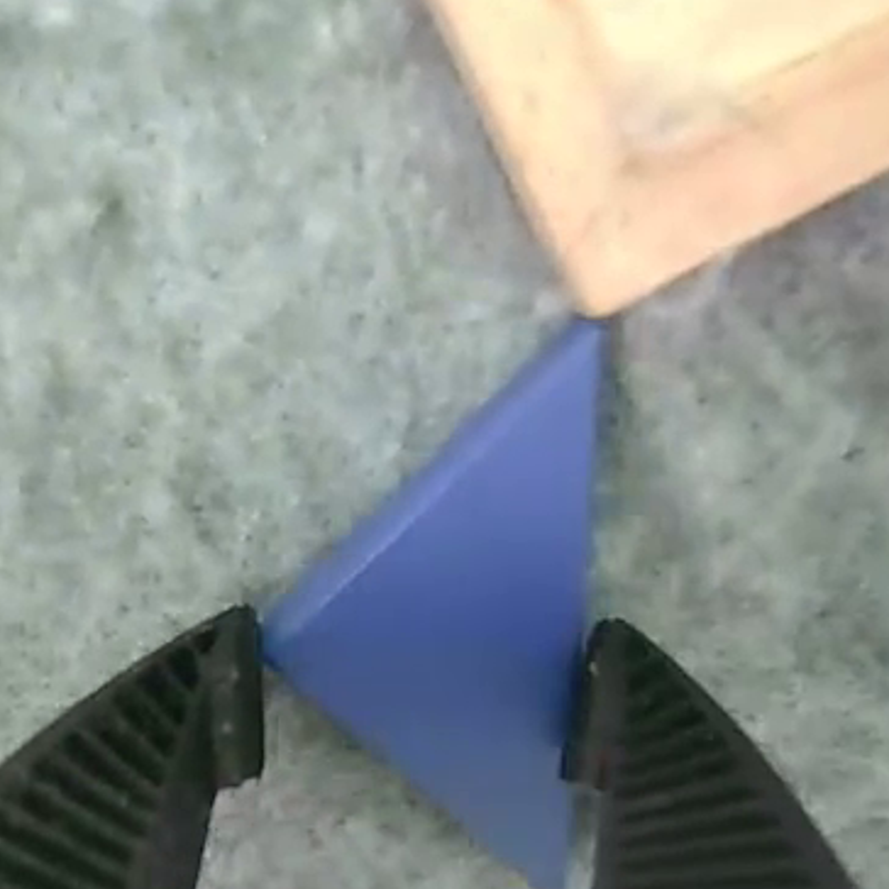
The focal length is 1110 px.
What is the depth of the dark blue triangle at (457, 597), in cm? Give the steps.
Physical size ≈ 3.0 cm
Edges: (294, 586), (584, 607)
Apparent size = √((584 − 294)² + (607 − 586)²) = 291 px
Depth = focal length × physical size ÷ apparent size = 1110 × 3.0 ÷ 291 = 11.4 cm
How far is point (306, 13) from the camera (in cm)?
10.5
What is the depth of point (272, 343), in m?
0.114
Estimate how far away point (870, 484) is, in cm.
12.1
